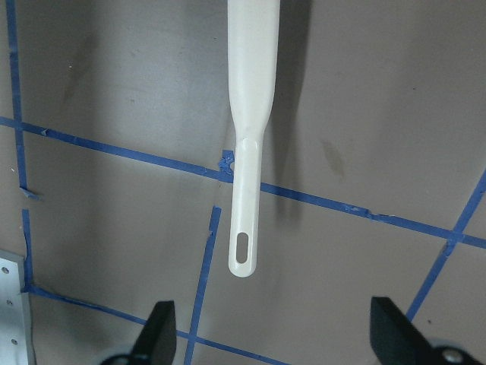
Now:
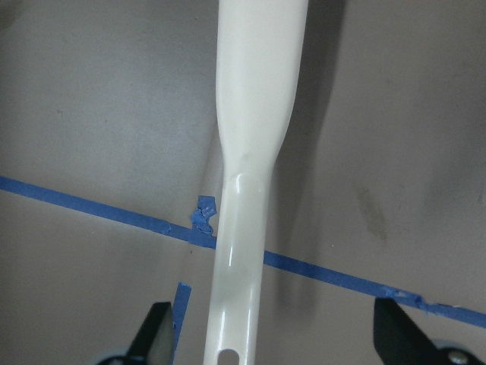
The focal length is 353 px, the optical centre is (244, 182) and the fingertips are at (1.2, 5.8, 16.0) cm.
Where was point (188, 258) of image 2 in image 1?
[218, 190]
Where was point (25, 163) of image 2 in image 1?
[111, 132]
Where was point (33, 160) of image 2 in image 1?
[116, 131]
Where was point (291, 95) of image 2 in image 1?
[272, 90]
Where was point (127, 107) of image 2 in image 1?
[174, 95]
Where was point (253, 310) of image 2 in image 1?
[255, 213]
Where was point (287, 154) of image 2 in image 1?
[277, 121]
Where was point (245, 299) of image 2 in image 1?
[251, 207]
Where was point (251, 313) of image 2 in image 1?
[254, 215]
